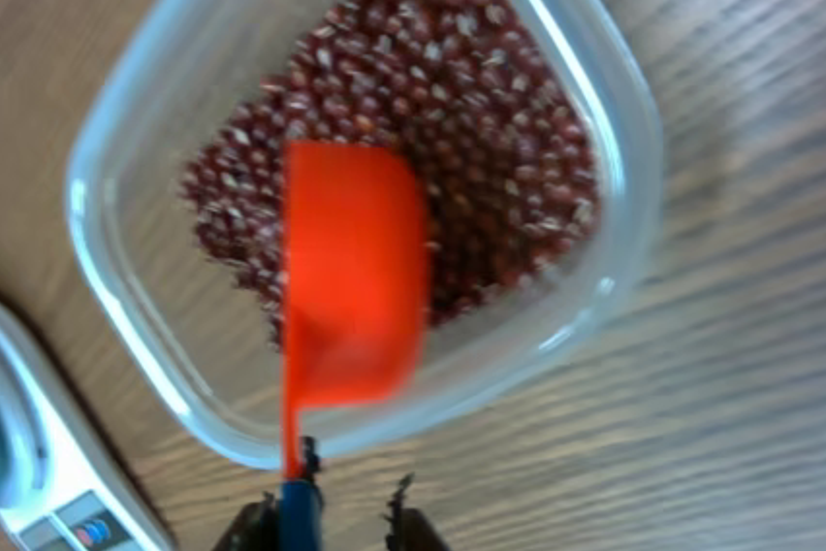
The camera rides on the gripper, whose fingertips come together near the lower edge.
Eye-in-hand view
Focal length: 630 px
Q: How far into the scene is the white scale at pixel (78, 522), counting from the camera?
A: 39.1 centimeters or so.
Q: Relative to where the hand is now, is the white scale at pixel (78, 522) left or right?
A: The white scale at pixel (78, 522)? left.
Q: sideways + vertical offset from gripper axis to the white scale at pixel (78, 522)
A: It's 16.9 centimeters left and 21.3 centimeters down.
